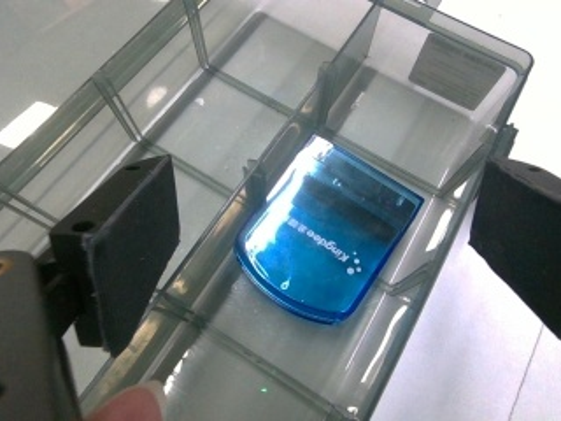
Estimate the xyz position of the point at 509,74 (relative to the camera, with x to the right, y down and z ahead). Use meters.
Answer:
(0.093, -0.055, 0.148)

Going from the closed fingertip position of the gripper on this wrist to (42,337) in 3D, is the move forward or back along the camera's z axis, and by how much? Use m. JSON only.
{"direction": "back", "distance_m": 0.055}

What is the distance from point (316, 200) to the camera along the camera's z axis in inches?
5.88

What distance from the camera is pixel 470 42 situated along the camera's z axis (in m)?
0.147

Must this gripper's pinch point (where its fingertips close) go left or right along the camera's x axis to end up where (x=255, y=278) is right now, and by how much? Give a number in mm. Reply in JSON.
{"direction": "left", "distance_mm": 20}

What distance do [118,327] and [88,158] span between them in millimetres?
109

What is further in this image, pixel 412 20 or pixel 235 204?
pixel 412 20

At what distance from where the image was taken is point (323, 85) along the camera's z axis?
5.58 inches

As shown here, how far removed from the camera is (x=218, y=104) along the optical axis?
0.581 ft

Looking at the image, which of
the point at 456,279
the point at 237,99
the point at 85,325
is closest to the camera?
the point at 85,325

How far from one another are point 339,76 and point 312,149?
32mm

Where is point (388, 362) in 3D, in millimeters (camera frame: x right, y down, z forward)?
(39, 55, 135)

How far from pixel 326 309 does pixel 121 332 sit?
74 mm

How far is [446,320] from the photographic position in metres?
0.143

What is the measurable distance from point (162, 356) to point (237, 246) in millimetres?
47

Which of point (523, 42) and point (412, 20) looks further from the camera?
point (523, 42)

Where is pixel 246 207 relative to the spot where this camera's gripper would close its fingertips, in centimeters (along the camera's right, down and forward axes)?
(-2.3, 0.4, 3.1)

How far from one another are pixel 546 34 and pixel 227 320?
8.81 inches

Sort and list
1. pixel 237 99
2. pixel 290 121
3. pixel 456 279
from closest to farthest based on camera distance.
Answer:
pixel 290 121, pixel 456 279, pixel 237 99

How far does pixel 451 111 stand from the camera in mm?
178

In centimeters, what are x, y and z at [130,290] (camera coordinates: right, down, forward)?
(-3.1, 1.7, 8.1)

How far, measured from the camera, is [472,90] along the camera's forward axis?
165mm

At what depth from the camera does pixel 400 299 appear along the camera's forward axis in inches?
5.74

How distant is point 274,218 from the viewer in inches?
5.80

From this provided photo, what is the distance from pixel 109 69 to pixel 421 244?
0.135 metres

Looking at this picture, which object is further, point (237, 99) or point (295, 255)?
point (237, 99)

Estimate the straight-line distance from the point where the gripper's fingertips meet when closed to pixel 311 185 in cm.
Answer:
4.6
